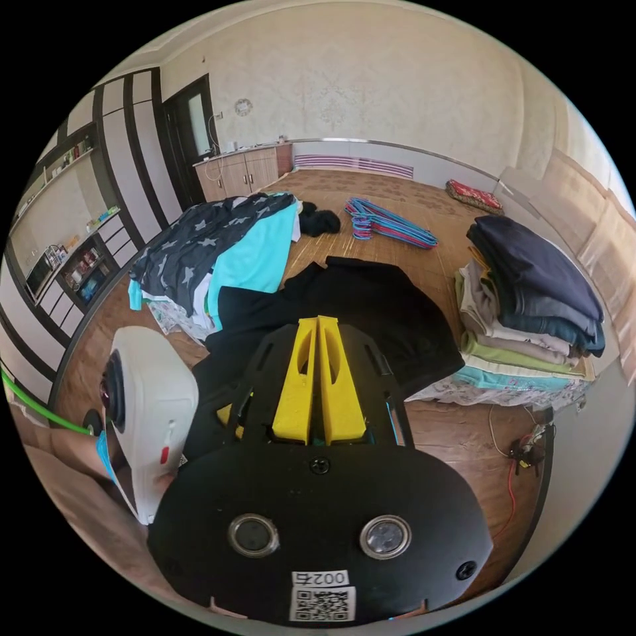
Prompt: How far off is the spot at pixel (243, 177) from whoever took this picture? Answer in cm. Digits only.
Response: 180.1

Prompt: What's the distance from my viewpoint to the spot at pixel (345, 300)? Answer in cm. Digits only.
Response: 49.4

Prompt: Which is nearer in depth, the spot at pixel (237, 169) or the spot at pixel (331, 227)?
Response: spot at pixel (331, 227)

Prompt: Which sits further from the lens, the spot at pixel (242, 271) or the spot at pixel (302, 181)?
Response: spot at pixel (302, 181)

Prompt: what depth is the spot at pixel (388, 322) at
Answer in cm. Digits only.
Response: 44.6

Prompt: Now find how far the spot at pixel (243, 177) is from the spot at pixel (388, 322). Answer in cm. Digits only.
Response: 251.8

